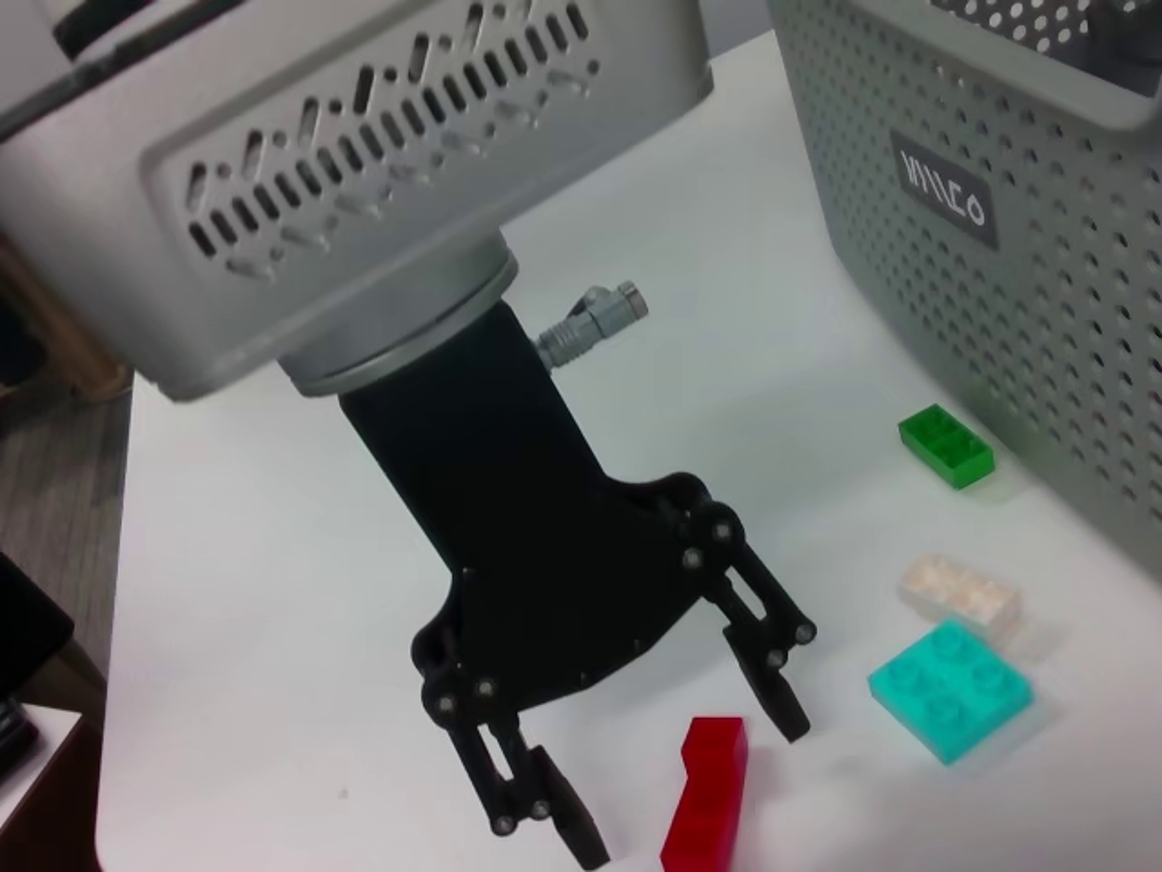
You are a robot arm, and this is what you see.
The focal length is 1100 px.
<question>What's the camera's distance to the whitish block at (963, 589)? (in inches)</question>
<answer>12.9 in.</answer>
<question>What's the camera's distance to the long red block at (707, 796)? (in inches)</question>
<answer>12.0 in.</answer>
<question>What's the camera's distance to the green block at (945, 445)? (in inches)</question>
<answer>14.5 in.</answer>
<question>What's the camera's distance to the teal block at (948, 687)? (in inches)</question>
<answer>12.1 in.</answer>
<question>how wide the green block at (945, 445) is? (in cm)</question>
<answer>1.8 cm.</answer>
